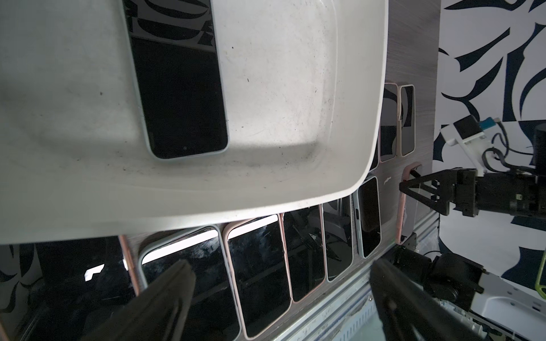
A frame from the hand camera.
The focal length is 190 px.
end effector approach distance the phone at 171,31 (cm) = 14.0
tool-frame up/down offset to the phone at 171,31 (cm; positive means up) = 11.1
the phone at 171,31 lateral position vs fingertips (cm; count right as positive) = -9.3
